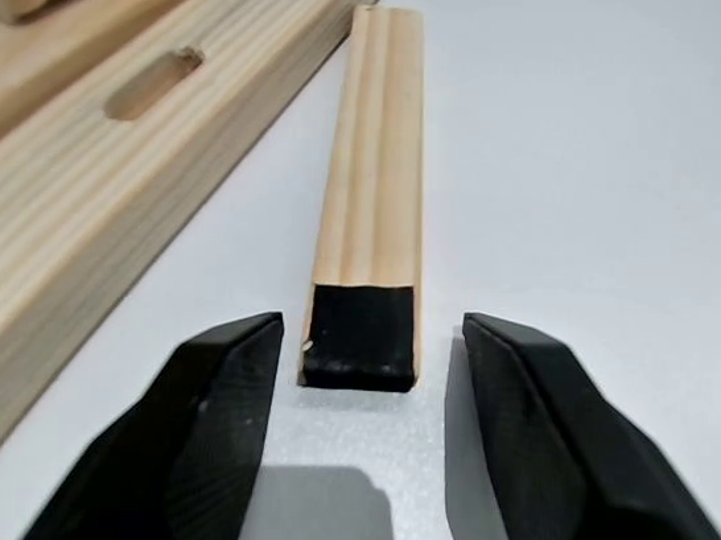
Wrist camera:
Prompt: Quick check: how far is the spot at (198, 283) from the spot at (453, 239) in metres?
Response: around 0.076 m

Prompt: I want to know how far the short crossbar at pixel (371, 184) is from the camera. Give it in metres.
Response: around 0.120 m

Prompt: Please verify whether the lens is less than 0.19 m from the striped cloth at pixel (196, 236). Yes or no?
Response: can't see any striped cloth

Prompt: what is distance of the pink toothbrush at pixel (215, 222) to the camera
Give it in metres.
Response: no pink toothbrush visible

